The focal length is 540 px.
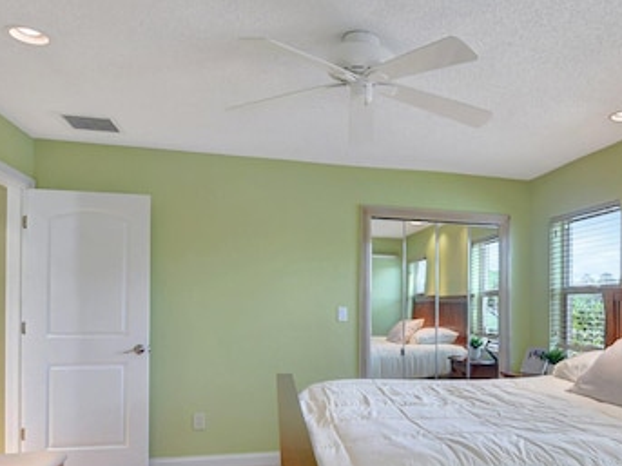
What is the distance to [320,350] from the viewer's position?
4523 millimetres

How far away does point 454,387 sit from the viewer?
288cm

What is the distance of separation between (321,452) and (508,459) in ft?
1.99

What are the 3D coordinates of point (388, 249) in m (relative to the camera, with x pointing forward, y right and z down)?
(4.72, 0.71, 0.15)

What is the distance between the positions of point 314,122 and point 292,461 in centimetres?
247

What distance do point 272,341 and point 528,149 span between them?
2.55m

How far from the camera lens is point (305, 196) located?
4.65 m

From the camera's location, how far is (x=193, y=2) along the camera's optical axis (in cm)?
232

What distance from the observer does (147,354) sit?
423cm

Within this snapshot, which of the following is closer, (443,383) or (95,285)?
(443,383)

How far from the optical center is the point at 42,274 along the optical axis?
169 inches

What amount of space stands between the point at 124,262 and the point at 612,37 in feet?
11.6

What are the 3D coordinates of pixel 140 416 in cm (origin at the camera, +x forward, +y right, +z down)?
(417, -122, 137)

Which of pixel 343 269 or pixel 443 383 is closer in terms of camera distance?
pixel 443 383

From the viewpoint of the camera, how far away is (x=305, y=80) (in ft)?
9.78

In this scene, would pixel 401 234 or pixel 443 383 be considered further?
pixel 401 234

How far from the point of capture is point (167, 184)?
4.55 meters

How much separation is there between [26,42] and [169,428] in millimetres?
2827

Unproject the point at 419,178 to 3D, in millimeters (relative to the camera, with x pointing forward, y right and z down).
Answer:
(4766, 991, -482)

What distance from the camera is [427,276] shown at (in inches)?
185

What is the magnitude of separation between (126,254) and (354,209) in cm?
180
